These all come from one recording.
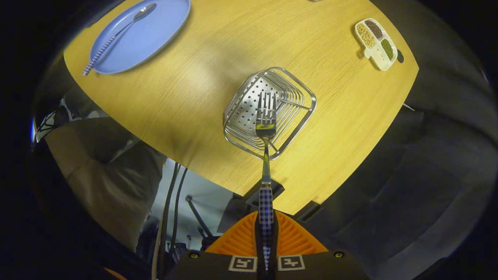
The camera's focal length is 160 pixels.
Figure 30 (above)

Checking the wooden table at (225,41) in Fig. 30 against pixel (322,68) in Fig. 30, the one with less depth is the wooden table at (225,41) in Fig. 30.
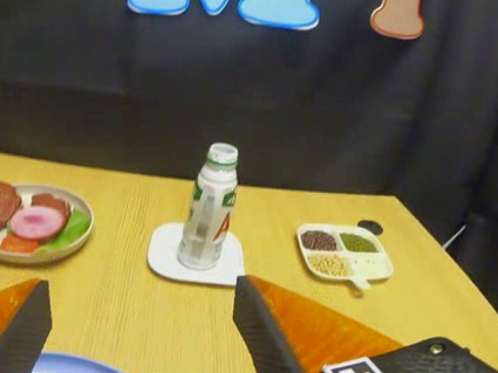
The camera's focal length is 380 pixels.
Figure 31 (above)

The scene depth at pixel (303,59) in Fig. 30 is 24 cm.
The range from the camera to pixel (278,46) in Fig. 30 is 22 cm.
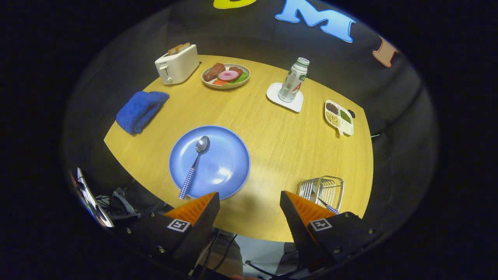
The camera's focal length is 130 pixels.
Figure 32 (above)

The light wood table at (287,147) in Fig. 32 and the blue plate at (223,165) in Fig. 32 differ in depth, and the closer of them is the blue plate.
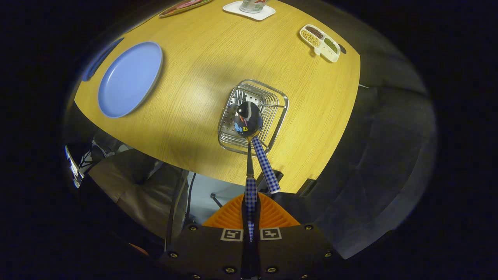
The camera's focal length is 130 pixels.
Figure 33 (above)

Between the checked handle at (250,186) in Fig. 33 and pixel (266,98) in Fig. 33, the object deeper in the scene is pixel (266,98) in Fig. 33.
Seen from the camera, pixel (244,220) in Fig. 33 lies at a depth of 8 cm.
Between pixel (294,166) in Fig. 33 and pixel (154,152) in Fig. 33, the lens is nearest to pixel (154,152) in Fig. 33.
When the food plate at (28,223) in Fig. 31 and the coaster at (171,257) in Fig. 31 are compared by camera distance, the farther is the coaster.
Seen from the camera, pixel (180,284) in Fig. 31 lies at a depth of 49 cm.
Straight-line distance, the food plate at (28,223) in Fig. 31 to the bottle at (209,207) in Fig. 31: 25 cm.
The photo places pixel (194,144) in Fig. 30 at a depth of 26 cm.
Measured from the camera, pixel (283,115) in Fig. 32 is 40 cm away.
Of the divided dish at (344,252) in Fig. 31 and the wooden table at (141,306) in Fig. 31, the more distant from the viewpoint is the divided dish.
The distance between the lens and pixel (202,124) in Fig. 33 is 23 cm.
